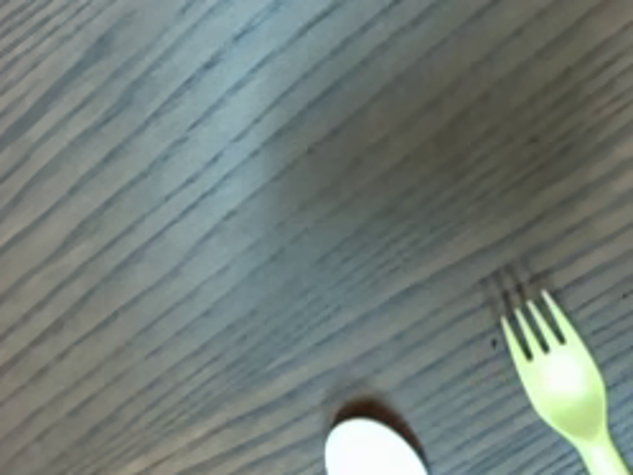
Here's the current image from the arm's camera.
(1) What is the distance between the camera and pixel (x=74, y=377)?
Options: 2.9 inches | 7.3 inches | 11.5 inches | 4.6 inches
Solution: 11.5 inches
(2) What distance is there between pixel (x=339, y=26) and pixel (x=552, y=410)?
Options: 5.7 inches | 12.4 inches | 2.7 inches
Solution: 5.7 inches
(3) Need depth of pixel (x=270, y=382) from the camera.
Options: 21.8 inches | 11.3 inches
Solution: 11.3 inches
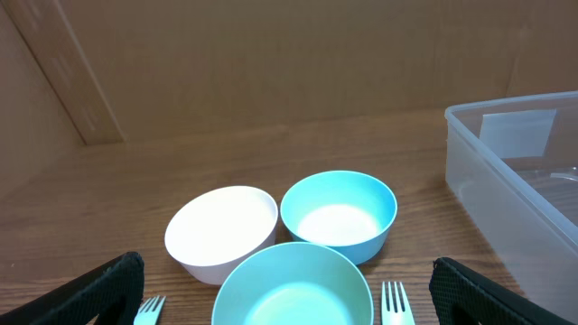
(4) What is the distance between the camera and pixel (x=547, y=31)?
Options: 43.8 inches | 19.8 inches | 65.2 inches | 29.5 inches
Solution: 19.8 inches
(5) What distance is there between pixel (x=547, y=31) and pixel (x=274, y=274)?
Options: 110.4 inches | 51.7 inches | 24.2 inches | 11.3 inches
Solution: 24.2 inches
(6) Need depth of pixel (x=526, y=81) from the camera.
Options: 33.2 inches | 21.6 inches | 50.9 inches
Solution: 21.6 inches
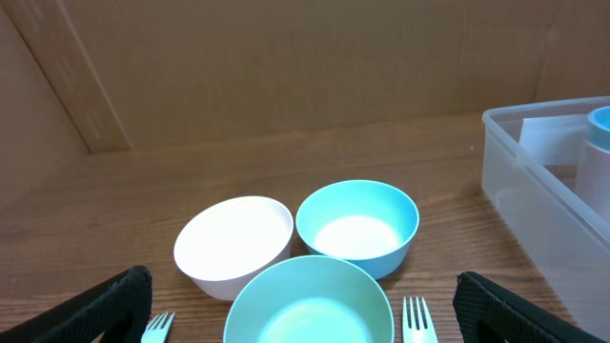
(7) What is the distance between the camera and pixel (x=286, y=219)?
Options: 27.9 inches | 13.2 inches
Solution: 13.2 inches
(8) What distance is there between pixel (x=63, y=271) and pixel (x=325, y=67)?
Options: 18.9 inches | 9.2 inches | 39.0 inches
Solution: 18.9 inches
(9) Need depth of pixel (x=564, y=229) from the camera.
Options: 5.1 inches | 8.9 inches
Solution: 8.9 inches
